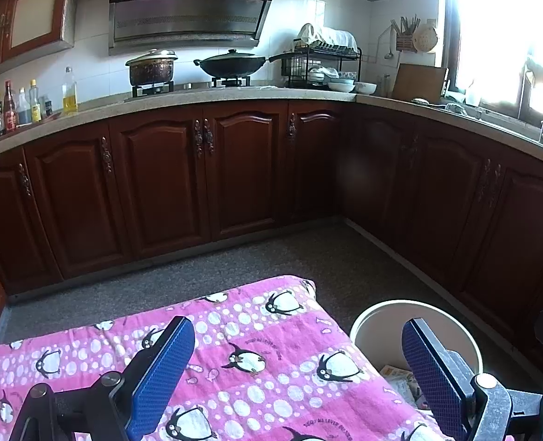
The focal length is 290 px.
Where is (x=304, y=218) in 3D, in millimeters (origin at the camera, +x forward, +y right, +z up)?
(1635, 188, 14)

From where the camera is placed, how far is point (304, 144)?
4.660 ft

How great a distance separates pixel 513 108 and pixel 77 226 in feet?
7.37

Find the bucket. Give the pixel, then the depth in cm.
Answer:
(376, 316), 51.7 cm

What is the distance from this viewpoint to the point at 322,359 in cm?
32.8

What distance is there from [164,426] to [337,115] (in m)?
1.50

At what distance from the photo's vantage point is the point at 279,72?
1745 mm

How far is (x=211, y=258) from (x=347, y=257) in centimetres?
70.8

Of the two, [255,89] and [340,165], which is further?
[340,165]

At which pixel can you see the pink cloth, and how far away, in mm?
(255, 409), 270 mm

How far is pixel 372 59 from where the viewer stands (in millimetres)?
1848

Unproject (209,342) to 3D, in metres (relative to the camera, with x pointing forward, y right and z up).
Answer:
(0.358, -0.087, -0.162)

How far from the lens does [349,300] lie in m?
1.17

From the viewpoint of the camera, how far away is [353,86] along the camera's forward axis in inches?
61.25

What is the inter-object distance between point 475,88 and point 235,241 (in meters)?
1.67

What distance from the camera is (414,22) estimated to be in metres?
1.39

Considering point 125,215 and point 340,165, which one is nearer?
point 125,215

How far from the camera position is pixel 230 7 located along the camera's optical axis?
4.274 ft

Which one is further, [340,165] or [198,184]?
[340,165]
